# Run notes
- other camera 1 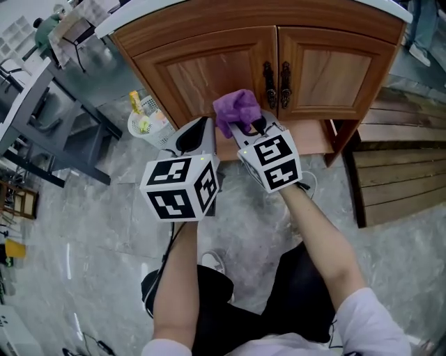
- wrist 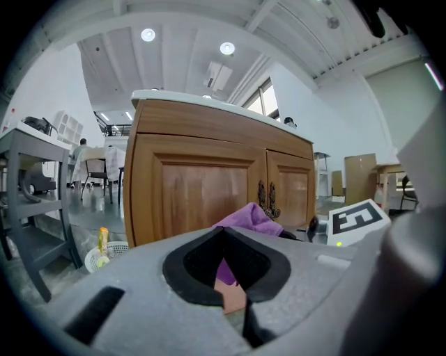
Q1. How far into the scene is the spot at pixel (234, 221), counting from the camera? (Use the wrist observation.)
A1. 0.146 m

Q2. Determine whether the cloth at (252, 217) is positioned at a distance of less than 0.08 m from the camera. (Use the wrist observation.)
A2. no

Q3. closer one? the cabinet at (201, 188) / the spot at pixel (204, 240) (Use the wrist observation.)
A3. the spot at pixel (204, 240)

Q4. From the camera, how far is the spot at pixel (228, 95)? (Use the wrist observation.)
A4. 4.714 m

